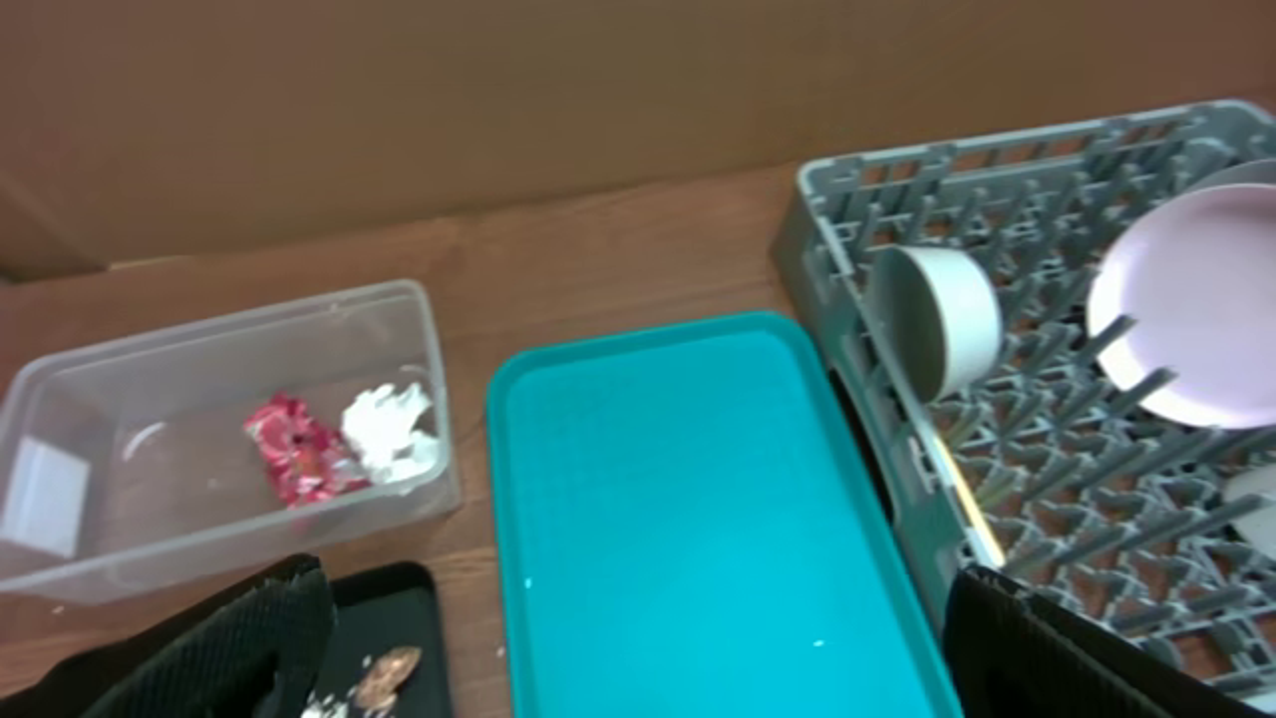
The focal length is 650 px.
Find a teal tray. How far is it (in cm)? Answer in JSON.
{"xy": [710, 599], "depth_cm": 49.5}
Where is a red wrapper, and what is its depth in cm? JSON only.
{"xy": [312, 465], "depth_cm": 51.5}
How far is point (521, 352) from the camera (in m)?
0.60
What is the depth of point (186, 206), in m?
0.66
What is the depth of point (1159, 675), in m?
0.06
